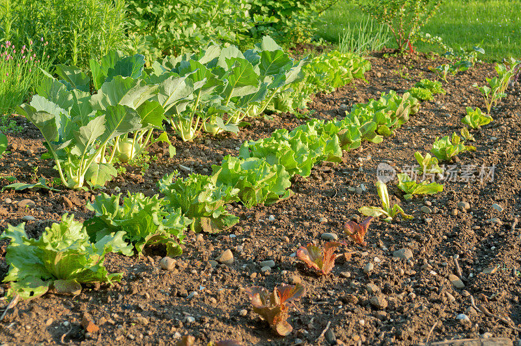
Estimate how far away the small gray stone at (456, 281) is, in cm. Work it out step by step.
Edge pixels: (450, 274), (461, 288)
Actual span ≈ 9.5 cm
Apparent span = √((461 − 450)² + (288 − 274)²) = 18 px
Focal length ≈ 490 px
Depth = focal length × actual span / apparent span = 490 × 9.5 / 18 = 258.6 cm
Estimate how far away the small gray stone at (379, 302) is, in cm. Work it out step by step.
Edge pixels: (369, 302), (387, 302)
Actual span ≈ 8.6 cm
Apparent span = 387 − 369 = 18 px
Depth = focal length × actual span / apparent span = 490 × 8.6 / 18 = 234.1 cm
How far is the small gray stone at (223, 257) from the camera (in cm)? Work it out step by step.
Edge pixels: (217, 261), (230, 250)
Actual span ≈ 9.4 cm
Apparent span = √((230 − 217)² + (261 − 250)²) = 17 px
Depth = focal length × actual span / apparent span = 490 × 9.4 / 17 = 270.9 cm
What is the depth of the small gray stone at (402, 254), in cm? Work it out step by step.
Edge pixels: (392, 253), (412, 254)
Actual span ≈ 11.3 cm
Apparent span = √((412 − 392)² + (254 − 253)²) = 20 px
Depth = focal length × actual span / apparent span = 490 × 11.3 / 20 = 276.9 cm
